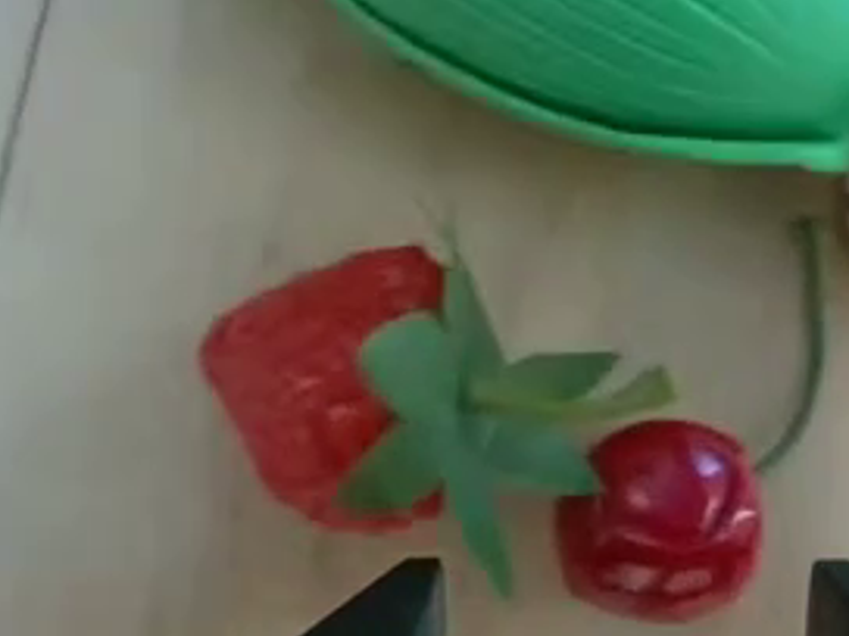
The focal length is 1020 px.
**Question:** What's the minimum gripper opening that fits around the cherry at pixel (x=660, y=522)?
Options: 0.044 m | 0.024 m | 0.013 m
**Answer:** 0.024 m

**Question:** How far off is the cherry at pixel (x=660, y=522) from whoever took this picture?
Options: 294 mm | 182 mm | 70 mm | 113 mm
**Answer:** 113 mm

